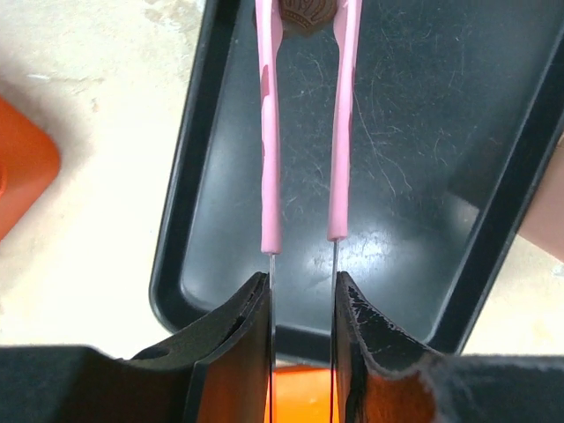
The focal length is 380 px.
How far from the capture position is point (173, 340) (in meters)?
0.082

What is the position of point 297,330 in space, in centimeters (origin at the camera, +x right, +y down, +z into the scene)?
(1.3, 9.6, 30.4)

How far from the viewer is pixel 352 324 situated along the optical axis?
8.9cm

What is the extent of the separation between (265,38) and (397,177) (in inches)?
6.43

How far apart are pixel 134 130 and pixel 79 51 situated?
0.056 metres

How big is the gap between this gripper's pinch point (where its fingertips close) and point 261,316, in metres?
0.045

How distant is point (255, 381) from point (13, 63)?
0.859 ft

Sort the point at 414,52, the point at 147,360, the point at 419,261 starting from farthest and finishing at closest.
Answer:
the point at 419,261, the point at 414,52, the point at 147,360

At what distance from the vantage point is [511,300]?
29.7cm

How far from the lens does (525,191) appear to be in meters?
0.248

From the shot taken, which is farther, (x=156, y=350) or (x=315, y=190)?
(x=315, y=190)

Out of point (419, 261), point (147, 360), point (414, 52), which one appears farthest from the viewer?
point (419, 261)

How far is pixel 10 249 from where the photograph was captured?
0.290 metres

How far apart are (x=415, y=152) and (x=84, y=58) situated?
0.227 metres

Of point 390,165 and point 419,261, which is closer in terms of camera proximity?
point 390,165

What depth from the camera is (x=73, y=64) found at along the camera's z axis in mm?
254

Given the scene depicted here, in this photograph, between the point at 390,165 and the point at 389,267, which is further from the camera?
the point at 389,267

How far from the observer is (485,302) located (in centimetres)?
27.1

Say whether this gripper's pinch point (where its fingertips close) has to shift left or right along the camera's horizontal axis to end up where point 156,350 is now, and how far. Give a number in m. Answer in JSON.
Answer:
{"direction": "left", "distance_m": 0.033}

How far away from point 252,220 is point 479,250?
17.5cm

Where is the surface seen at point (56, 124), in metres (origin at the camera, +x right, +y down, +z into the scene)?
(-0.146, -0.057, 0.265)

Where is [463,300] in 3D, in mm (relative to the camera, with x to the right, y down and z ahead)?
(144, 71, 283)

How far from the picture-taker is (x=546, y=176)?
0.819ft

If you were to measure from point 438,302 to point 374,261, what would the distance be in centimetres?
6.8

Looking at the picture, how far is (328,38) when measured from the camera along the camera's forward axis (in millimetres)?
245

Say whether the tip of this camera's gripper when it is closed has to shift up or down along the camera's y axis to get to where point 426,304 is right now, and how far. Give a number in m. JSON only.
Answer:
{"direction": "down", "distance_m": 0.050}

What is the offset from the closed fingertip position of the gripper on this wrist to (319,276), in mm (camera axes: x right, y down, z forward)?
(21, 24, 144)
